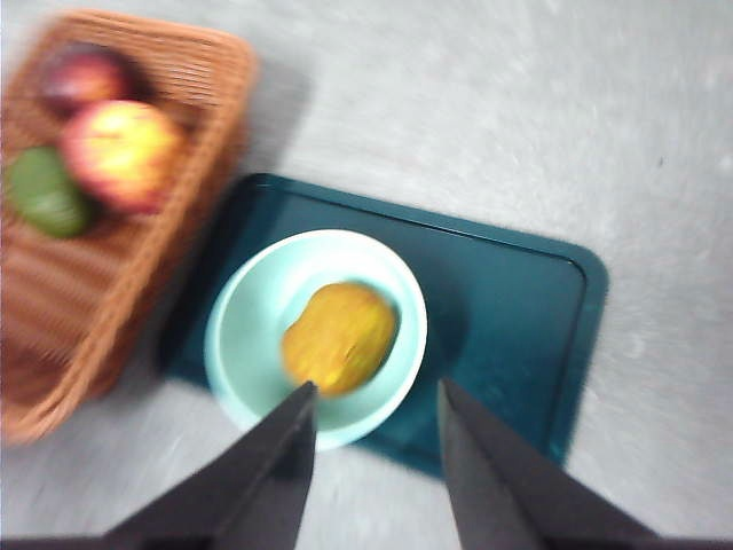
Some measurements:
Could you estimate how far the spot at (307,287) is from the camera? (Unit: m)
Depth: 0.329m.

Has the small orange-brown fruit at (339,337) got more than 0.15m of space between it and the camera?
yep

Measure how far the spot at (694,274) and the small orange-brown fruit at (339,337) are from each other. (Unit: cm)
Around 21.5cm, point to point.

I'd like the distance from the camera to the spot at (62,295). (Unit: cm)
The camera is 37.4cm from the spot at (62,295).

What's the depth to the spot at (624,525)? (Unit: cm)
About 6.8cm.

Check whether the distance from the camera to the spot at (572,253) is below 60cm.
yep

